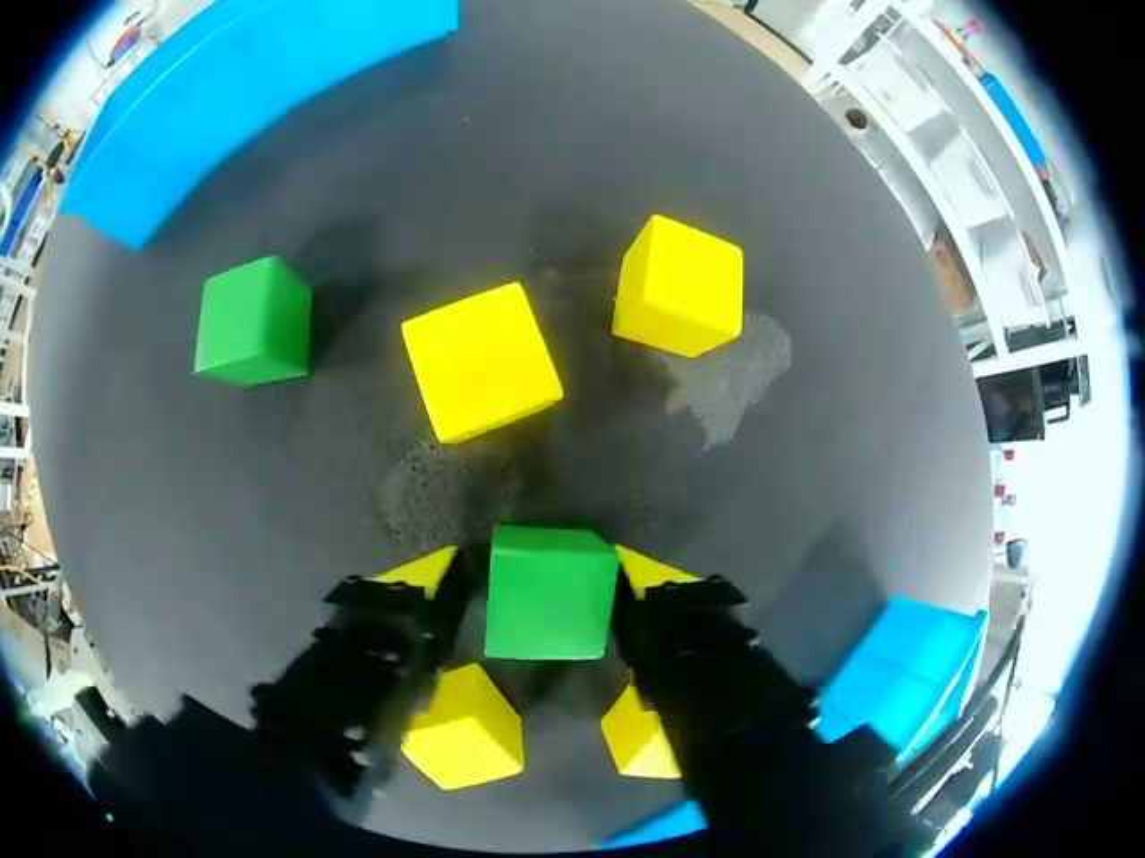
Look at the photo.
Down or up in the picture: which way must the green cube near [550, 576] go to end up at the yellow cube near [478, 356]?
=> up
Is the yellow cube near [478, 356] broader than 1.3 centimeters? Reply YES or NO.
=> YES.
